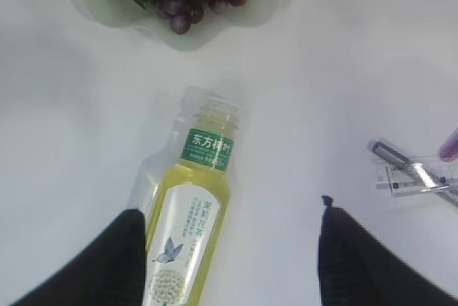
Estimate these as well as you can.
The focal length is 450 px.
[request] Are my finger tips less than 120 mm off from the bottle at (191, 203)?
[reply] No.
